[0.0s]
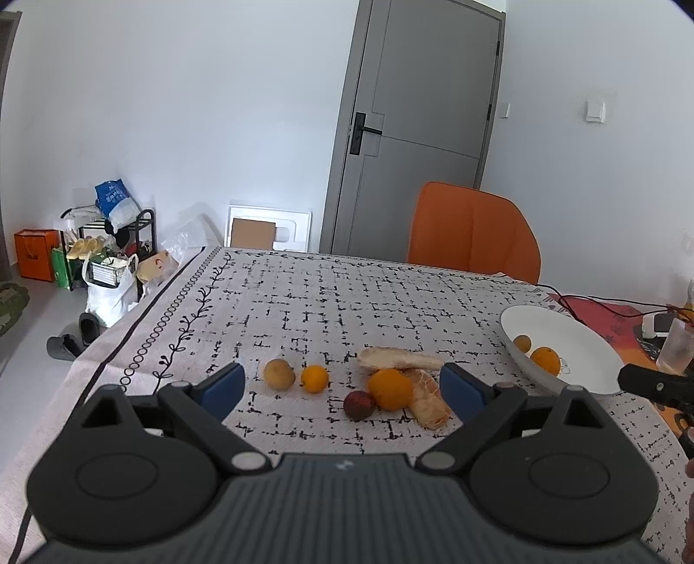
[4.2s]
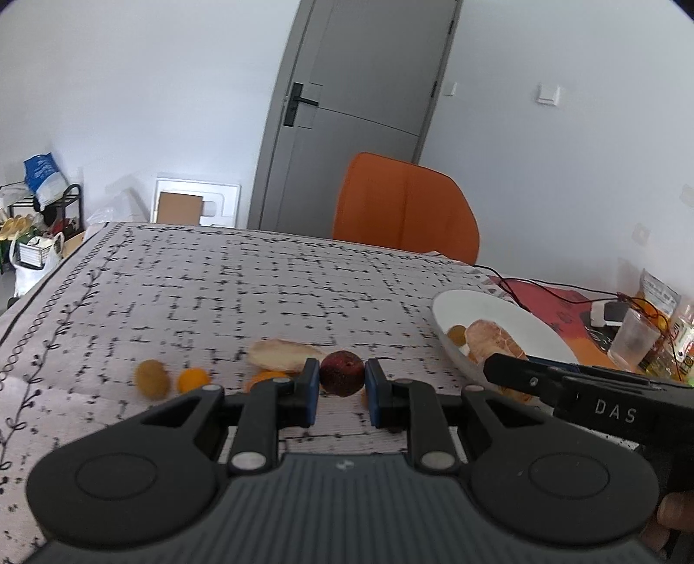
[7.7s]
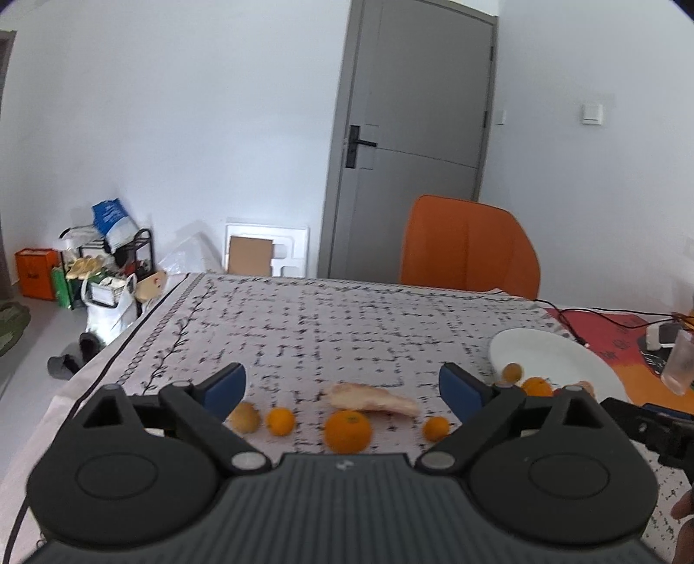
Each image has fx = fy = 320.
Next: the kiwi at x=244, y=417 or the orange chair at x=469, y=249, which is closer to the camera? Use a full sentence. Of the kiwi at x=244, y=417 and the orange chair at x=469, y=249, nearest the camera position is the kiwi.
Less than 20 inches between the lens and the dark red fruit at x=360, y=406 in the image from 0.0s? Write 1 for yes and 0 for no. 1
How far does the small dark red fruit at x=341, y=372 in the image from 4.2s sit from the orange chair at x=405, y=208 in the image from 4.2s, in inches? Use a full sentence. The vector from the orange chair at x=405, y=208 in the image from 4.2s to the small dark red fruit at x=341, y=372 in the image from 4.2s has a length of 31.1 inches.
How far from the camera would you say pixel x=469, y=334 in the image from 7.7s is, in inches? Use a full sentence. Looking through the camera, pixel x=469, y=334 in the image from 7.7s is about 17.4 inches away.
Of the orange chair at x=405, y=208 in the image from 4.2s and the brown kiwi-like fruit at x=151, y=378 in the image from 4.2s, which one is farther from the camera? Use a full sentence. Of the two, the brown kiwi-like fruit at x=151, y=378 in the image from 4.2s and the orange chair at x=405, y=208 in the image from 4.2s, the farther is the orange chair.
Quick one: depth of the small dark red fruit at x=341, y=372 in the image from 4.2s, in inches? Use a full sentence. The distance from the camera to the small dark red fruit at x=341, y=372 in the image from 4.2s comes out to 5.4 inches.
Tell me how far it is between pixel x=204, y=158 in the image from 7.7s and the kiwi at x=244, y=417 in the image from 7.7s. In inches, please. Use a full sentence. The direct distance between pixel x=204, y=158 in the image from 7.7s and the kiwi at x=244, y=417 in the image from 7.7s works out to 65.0 inches.
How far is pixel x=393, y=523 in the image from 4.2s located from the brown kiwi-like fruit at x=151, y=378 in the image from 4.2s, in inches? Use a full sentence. The direct distance between pixel x=393, y=523 in the image from 4.2s and the brown kiwi-like fruit at x=151, y=378 in the image from 4.2s works out to 7.8 inches.
